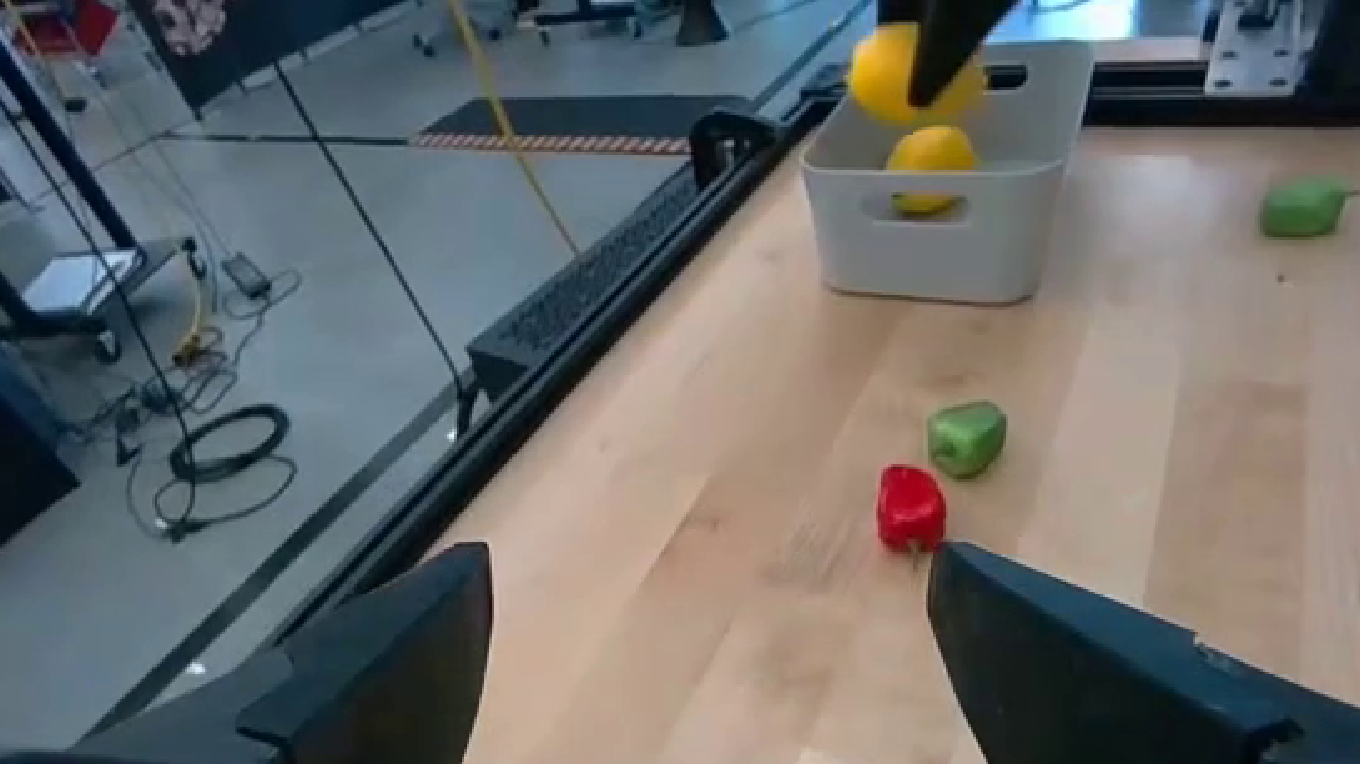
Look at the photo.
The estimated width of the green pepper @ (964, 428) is 33mm.
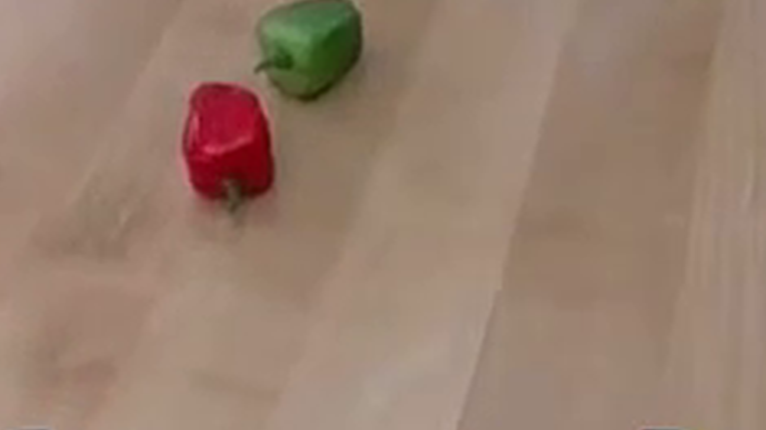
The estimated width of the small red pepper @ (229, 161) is 26mm.
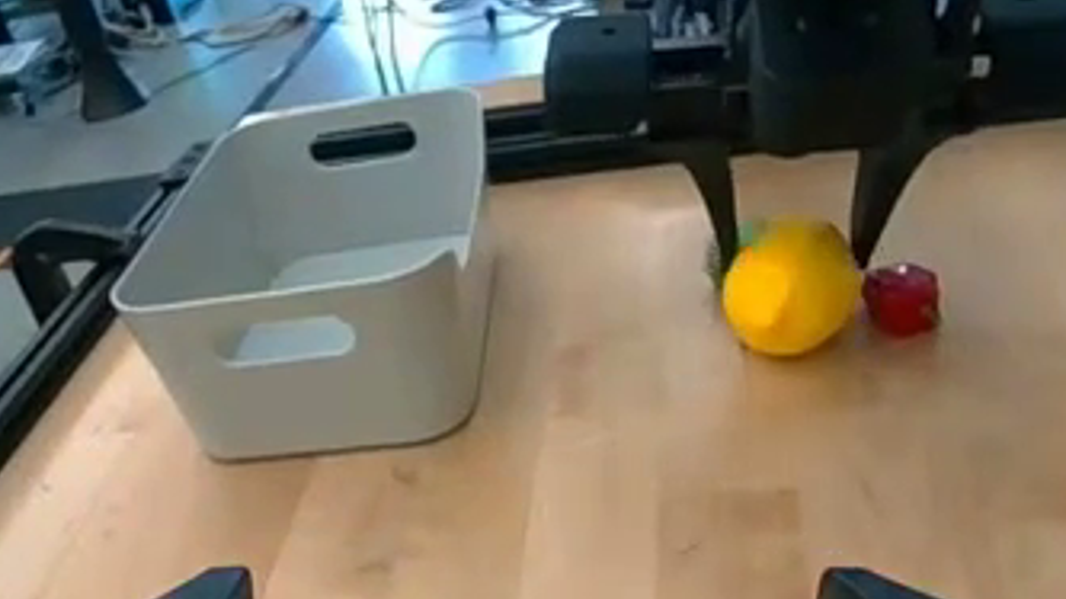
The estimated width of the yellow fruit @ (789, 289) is 52mm.
